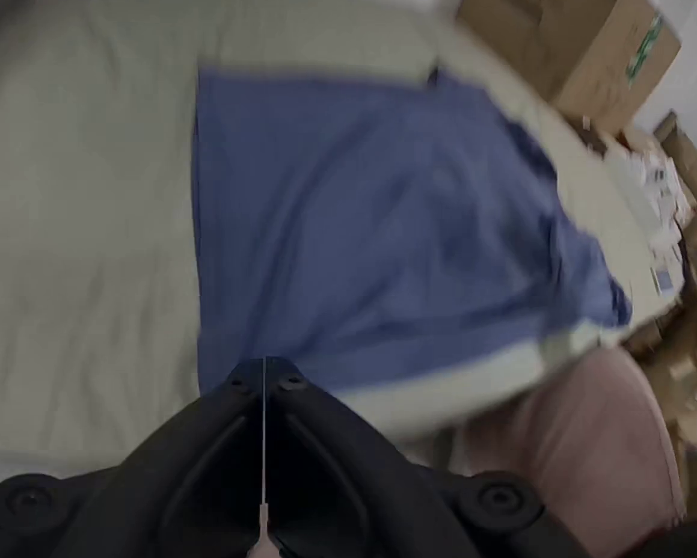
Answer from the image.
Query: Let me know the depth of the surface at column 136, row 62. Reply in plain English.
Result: Looks like 26.3 cm.
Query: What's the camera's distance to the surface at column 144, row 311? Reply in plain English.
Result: That's 20.6 cm.
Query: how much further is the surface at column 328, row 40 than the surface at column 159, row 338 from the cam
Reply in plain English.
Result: 20.2 cm more distance.
